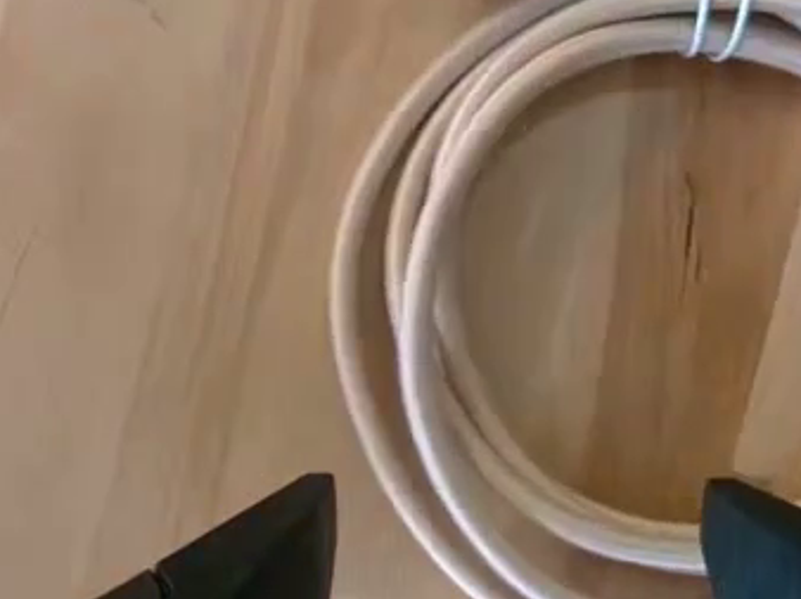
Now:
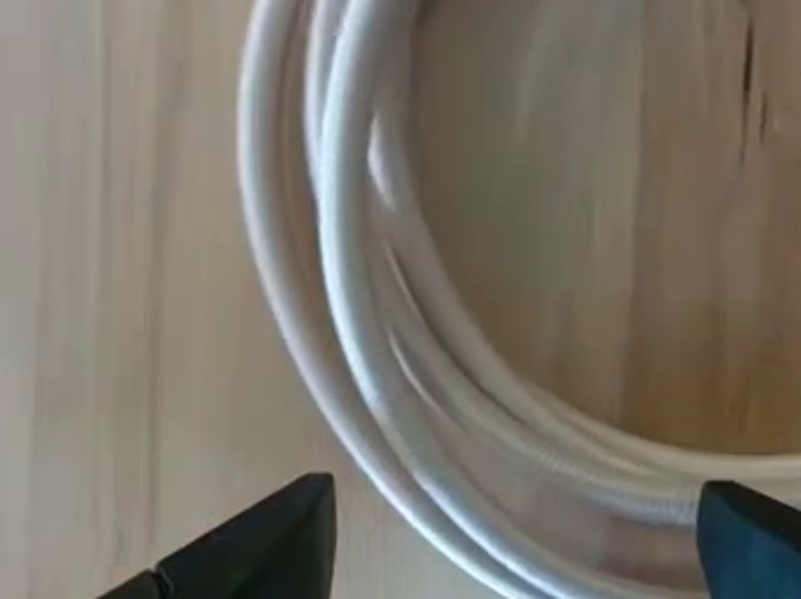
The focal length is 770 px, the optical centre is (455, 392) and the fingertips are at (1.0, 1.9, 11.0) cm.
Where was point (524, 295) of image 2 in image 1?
[524, 379]
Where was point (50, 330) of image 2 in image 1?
[152, 366]
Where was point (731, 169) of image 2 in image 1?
[674, 303]
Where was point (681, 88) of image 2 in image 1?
[644, 243]
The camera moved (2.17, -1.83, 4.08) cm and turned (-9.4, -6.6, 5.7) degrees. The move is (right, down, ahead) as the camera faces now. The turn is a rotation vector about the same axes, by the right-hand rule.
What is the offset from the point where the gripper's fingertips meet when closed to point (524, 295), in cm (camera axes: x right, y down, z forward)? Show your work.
In image 1: (524, 379)
Lens distortion: small
With the camera's turn undone = (524, 379) rotated by (9.4, 6.6, -5.7) degrees = (609, 238)
Shift in x = 609 - 524 = 85 px
Pixels from centre = 609 - 455 = 154 px
Depth = (focal length * move right - pixels from centre * move ahead) / shift = (770 * 2.17 - 154 * 4.08) / 85 = (1670.9 - 628.32) / 85 = 1042.58 / 85 = 12.3 cm
Right of the camera = (x - centre x) * depth / focal length = (524 - 455) * 12.3 / 770 = 1.1 cm
Down from the camera = (y - centre y) * depth / focal length = (295 - 392) * 12.3 / 770 = -1.5 cm
From the fingertips = (right, down, depth) - fingertips = (1.1, -1.5, 12.3) - (1.0, 1.9, 11.0) = (0.1, -3.4, 1.3) cm
Between the fingers? no
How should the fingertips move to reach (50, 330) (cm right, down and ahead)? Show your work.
In image 1: (152, 366)
Lens distortion: small
With the camera's turn undone = (152, 366) rotated by (9.4, 6.6, -5.7) degrees = (239, 267)
Shift in x = 239 - 50 = 189 px
Pixels from centre = 239 - 455 = -216 px
Depth = (focal length * move right - pixels from centre * move ahead) / shift = (770 * 2.17 - (-216) * 4.08) / 189 = (1670.9 - (-881.28)) / 189 = 2552.18 / 189 = 13.5 cm
Right of the camera = (x - centre x) * depth / focal length = (50 - 455) * 13.5 / 770 = -7.1 cm
Down from the camera = (y - centre y) * depth / focal length = (330 - 392) * 13.5 / 770 = -1.1 cm
From the fingertips = (right, down, depth) - fingertips = (-7.1, -1.1, 13.5) - (1.0, 1.9, 11.0) = (-8.1, -3.0, 2.5) cm
Between the fingers? no
